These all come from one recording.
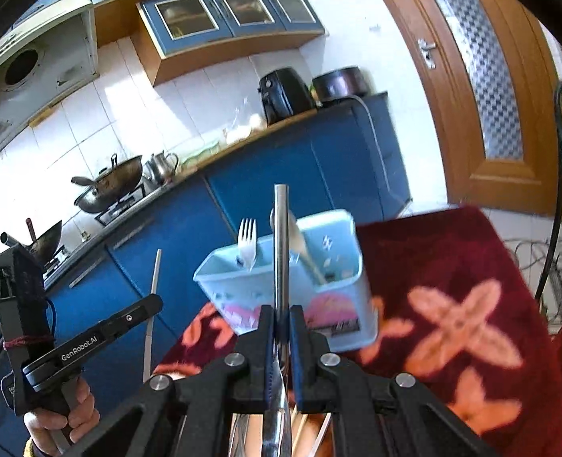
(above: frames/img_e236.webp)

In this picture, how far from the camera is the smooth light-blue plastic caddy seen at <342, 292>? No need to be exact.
The depth is 0.23 meters.
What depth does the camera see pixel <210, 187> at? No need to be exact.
It's about 0.78 meters away.
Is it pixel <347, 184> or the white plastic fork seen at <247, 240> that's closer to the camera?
The closer one is the white plastic fork seen at <247, 240>.
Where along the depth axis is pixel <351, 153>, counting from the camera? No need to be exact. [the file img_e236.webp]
Roughly 1.15 meters from the viewpoint.
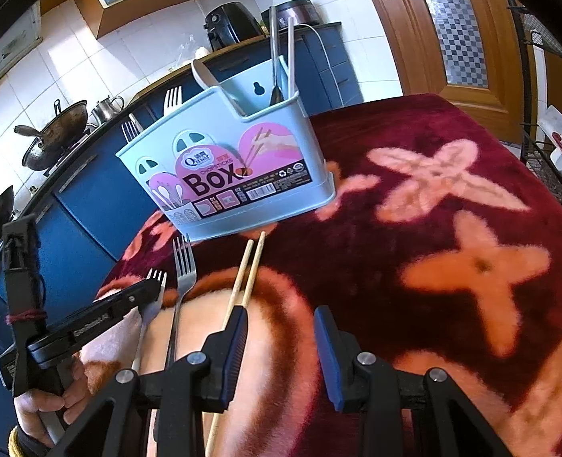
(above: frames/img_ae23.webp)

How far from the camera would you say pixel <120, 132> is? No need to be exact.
Estimated at 0.57 meters.
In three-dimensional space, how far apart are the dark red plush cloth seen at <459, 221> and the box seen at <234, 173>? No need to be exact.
Around 0.19 meters.
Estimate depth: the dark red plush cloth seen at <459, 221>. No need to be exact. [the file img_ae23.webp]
0.15 meters.
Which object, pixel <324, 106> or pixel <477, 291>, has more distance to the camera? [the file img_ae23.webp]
Pixel <324, 106> is deeper.
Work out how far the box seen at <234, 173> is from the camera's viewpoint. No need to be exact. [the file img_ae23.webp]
Its depth is about 0.21 meters.
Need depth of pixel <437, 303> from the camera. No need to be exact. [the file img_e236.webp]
0.26 meters or so.
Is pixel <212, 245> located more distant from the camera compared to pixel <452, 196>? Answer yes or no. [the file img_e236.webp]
no
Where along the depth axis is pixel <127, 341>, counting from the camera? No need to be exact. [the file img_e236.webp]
Pixel <127, 341> sits about 0.62 meters away.
